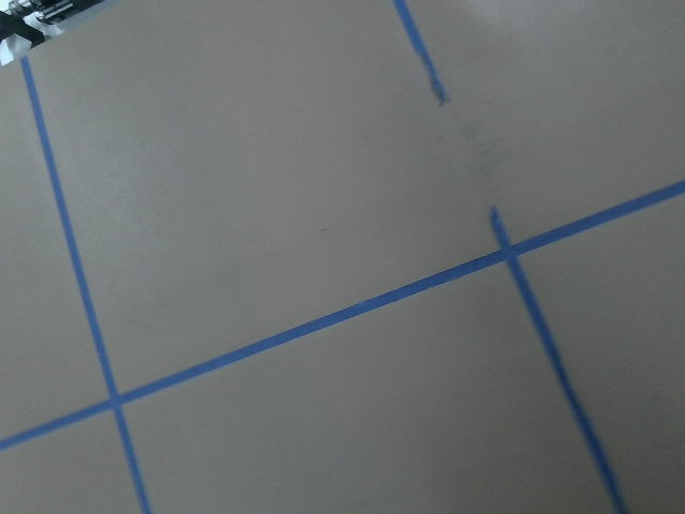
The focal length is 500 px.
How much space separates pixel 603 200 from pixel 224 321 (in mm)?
347

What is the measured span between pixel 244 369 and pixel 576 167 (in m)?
0.339

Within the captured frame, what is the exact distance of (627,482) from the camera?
38.4 cm

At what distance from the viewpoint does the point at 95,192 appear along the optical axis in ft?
1.687

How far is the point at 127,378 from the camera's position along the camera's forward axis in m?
0.489

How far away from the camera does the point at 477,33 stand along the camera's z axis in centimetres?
43.8

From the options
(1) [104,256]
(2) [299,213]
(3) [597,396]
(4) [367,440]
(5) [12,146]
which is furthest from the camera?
(5) [12,146]

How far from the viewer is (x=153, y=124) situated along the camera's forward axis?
50.5cm

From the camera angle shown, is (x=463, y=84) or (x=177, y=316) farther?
(x=177, y=316)

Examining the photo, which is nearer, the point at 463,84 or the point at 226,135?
the point at 463,84

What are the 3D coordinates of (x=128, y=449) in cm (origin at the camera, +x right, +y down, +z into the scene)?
(-20.8, 18.4, 48.3)

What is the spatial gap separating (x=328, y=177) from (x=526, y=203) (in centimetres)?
17.5

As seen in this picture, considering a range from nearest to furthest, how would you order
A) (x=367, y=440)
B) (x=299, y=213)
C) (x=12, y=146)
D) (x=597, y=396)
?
(x=597, y=396), (x=367, y=440), (x=299, y=213), (x=12, y=146)

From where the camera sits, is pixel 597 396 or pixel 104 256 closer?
pixel 597 396

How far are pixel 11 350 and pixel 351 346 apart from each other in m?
0.367

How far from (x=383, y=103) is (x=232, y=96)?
0.491 ft

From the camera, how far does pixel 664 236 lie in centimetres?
39.2

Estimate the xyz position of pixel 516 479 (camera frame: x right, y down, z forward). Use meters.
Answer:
(0.140, 0.177, 0.402)

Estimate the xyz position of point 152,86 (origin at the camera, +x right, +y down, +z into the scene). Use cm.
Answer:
(-19.5, -17.7, 50.8)

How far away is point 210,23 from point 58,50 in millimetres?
181

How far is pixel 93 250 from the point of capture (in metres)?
0.510

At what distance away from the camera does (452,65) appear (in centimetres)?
44.1

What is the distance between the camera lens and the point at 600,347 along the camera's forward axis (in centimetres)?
39.6
